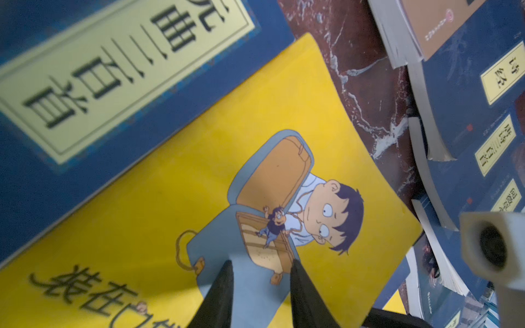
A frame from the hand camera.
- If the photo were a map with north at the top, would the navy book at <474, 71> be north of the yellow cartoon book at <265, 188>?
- yes
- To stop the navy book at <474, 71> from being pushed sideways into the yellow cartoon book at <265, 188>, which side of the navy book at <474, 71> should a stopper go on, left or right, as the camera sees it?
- left
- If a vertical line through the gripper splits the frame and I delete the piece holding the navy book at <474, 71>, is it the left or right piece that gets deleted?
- right
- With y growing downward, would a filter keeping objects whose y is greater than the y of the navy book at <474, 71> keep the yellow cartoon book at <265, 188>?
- yes
